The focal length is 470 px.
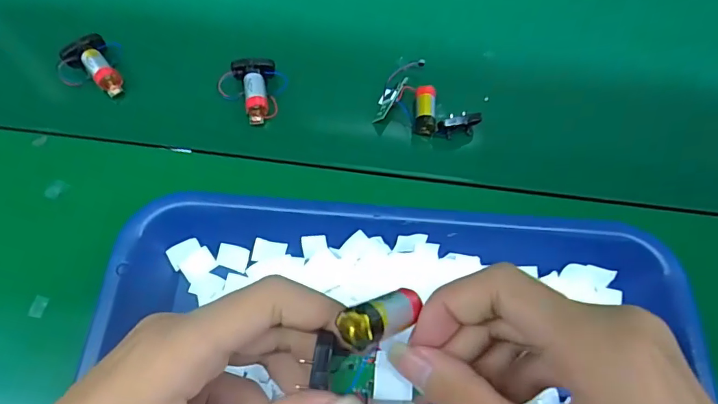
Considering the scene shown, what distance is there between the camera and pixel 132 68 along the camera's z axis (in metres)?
0.514

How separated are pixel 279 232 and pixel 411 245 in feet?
0.274

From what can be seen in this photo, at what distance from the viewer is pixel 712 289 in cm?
44.1

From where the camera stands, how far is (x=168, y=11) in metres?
0.526

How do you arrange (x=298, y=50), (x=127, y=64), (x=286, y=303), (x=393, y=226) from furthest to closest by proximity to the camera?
(x=298, y=50) → (x=127, y=64) → (x=393, y=226) → (x=286, y=303)

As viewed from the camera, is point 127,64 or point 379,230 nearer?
point 379,230

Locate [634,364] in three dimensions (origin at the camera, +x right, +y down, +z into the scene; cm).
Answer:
(7.8, 4.6, 13.3)

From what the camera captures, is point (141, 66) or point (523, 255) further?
point (141, 66)

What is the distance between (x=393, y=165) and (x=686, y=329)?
15.96 inches

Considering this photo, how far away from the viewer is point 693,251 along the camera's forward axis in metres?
0.458

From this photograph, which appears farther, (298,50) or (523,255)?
(298,50)

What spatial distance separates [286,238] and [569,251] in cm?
18.1

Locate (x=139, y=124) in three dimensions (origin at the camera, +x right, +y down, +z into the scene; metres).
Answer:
(-0.246, -0.087, 0.528)

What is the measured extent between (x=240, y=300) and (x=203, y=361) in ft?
0.073

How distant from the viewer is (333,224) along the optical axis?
11.49 inches

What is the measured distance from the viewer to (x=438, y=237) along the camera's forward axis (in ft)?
0.961

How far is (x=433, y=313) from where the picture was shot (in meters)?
0.175

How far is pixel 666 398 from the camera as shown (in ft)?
0.431

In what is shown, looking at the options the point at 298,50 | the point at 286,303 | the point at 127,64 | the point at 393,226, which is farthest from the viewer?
the point at 298,50

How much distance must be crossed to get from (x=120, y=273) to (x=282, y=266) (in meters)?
0.092

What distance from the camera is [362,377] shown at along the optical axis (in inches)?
7.21

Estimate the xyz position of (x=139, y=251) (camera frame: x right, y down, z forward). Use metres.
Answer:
(-0.130, 0.029, 0.280)

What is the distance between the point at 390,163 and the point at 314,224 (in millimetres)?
353
